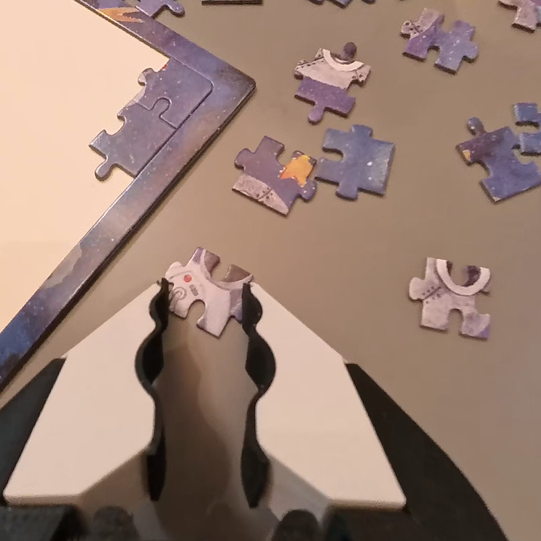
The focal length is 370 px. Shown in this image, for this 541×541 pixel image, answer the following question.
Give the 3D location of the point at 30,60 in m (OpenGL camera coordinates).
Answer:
(-0.120, 0.102, -0.180)

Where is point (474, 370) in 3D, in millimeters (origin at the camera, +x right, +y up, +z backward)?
(79, -42, -161)

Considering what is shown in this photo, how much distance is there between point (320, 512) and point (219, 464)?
0.082 m

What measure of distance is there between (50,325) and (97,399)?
0.273 feet

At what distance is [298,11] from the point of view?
21.7 cm

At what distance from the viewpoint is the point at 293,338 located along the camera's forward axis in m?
0.103

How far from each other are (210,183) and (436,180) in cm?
10.3

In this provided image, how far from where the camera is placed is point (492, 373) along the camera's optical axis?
0.162 meters

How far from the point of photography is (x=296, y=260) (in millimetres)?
167

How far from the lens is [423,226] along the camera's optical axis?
0.182 m

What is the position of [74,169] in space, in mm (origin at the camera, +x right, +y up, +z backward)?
(-91, 45, -164)

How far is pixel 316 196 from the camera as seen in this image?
0.180 metres

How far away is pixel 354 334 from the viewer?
159mm

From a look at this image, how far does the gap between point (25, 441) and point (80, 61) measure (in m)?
0.189

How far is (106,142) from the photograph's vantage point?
0.559ft

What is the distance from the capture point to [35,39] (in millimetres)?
185
